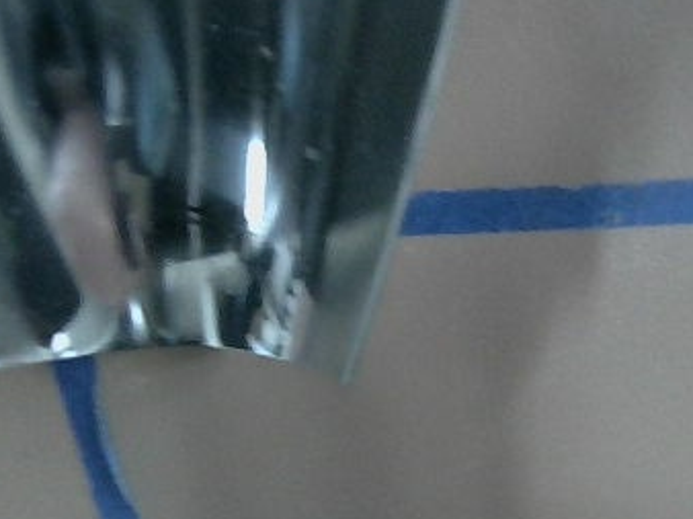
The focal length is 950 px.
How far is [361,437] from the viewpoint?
0.214m

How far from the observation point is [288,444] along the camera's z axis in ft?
0.710

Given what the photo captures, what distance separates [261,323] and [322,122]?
0.156ft

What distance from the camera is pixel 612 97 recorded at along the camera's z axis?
172 mm

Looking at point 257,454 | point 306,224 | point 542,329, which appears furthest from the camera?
point 257,454

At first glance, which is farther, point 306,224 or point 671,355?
point 671,355

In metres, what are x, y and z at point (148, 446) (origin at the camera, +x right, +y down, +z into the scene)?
(-0.045, 0.043, 0.218)

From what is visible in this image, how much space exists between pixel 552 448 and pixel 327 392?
0.177 ft

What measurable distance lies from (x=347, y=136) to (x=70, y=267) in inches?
2.33

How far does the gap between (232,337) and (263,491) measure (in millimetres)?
50

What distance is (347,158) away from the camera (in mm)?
161

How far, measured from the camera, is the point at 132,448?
0.718ft

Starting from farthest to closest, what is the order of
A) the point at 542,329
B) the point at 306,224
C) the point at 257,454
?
the point at 257,454 → the point at 542,329 → the point at 306,224

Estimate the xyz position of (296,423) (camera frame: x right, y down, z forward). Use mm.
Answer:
(-11, 37, 213)

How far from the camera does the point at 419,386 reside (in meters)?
0.207

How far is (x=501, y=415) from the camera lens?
0.209 m

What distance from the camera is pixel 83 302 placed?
183 mm

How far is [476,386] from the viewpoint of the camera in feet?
0.675

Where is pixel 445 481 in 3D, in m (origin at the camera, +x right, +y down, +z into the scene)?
(0.023, 0.052, 0.220)

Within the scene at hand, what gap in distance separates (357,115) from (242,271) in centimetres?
4.4

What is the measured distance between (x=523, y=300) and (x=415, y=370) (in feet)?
0.094

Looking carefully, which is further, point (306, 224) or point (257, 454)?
point (257, 454)

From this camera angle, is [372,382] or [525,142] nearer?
[525,142]
